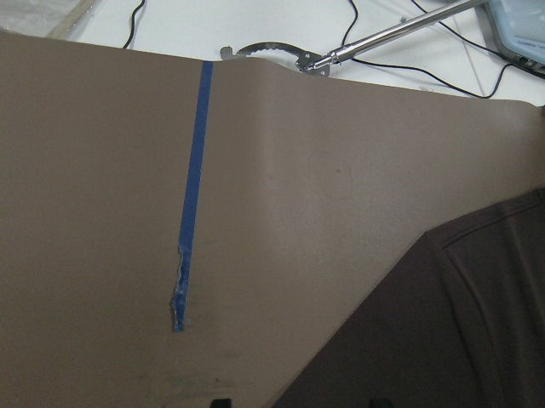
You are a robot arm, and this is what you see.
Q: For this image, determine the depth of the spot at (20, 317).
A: 24.1 centimeters or so.
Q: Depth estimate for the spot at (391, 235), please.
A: Approximately 31.9 centimeters.
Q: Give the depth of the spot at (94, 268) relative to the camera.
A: Roughly 26.4 centimeters.
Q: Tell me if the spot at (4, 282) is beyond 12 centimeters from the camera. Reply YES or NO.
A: YES
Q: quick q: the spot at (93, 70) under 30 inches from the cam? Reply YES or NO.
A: YES
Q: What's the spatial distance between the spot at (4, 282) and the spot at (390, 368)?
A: About 25.6 centimeters, straight-line.
